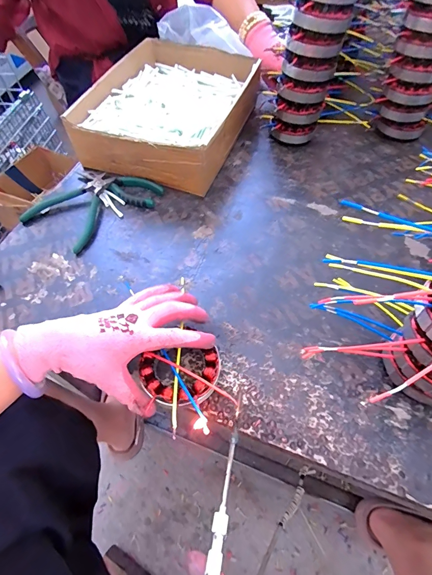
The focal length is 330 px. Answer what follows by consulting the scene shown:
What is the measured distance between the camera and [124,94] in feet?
1.933

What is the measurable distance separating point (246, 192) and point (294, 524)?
72.1 cm

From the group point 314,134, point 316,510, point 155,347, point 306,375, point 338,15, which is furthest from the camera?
point 316,510

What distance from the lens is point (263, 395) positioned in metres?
0.364

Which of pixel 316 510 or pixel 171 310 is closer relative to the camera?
pixel 171 310

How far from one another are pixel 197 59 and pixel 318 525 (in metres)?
1.035

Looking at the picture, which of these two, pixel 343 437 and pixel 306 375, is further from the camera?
pixel 306 375

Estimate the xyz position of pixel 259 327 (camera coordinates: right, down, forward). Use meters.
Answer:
(0.054, 0.050, 0.412)

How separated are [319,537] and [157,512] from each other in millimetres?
367

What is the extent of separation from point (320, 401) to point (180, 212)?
338 mm

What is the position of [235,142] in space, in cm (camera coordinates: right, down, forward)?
(3.7, -27.3, 62.1)

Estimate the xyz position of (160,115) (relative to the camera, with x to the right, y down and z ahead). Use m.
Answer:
(-0.090, -0.280, 0.538)

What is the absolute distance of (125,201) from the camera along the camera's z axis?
1.721ft

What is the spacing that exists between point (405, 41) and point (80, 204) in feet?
1.898

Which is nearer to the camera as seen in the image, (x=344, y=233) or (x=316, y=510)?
(x=344, y=233)

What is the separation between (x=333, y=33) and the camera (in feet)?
1.584

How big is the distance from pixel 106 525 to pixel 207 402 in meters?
0.631

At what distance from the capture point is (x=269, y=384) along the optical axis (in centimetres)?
37.0

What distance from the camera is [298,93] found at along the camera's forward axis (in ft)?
1.814

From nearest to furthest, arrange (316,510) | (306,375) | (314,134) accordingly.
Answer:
(306,375) → (314,134) → (316,510)

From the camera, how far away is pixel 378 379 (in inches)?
14.67

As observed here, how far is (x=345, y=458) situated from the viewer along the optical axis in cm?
32.7

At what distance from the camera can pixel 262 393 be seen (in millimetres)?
365
